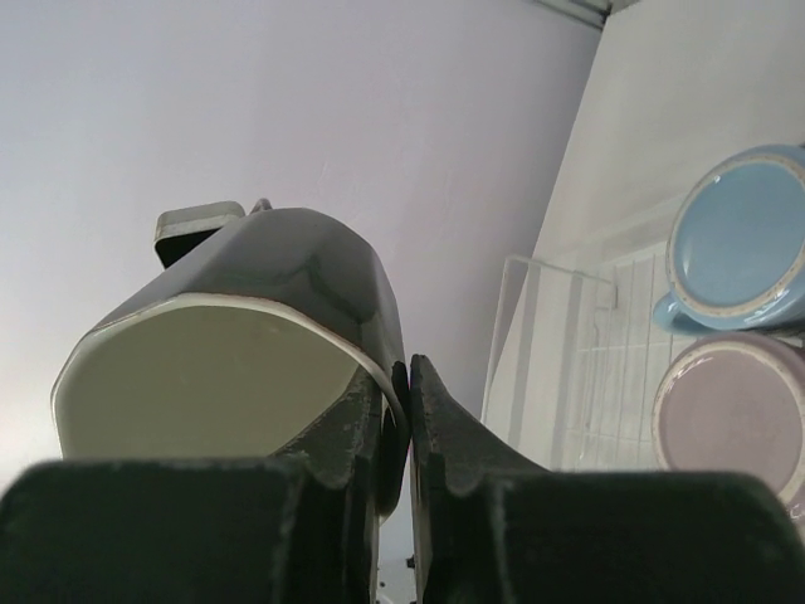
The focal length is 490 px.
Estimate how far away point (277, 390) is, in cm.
18.0
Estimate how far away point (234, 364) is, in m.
0.173
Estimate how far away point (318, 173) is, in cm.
71.5
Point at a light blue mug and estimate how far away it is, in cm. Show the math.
Pixel: (736, 252)
Endpoints: (728, 160), (728, 330)
Size in the image = 330 − 160 = 170 px
Actual size ≈ 9.9 cm
Distance = focal length × actual size ÷ size in the image = 490 × 9.9 ÷ 170 = 28.5 cm
